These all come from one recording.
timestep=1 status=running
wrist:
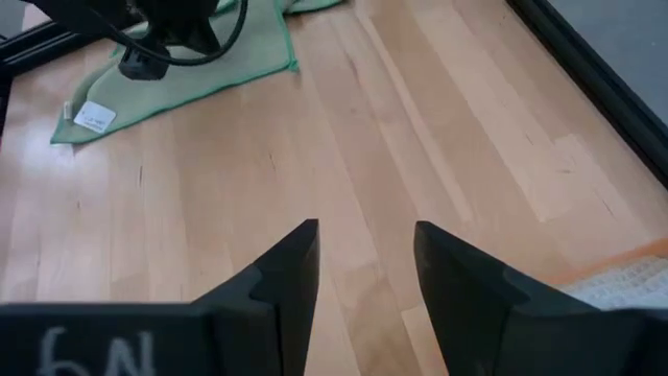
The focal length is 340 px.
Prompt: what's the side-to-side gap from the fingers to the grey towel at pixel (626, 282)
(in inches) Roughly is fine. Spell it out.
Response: seven inches right

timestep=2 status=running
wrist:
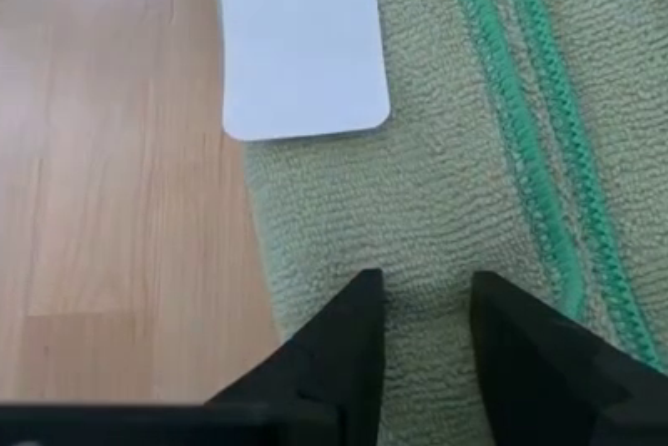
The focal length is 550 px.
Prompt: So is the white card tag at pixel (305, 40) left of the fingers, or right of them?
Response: left

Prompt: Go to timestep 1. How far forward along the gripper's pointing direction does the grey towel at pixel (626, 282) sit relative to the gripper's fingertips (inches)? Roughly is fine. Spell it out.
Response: four inches

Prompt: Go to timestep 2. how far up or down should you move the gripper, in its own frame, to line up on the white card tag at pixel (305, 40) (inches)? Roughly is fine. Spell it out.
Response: two inches up

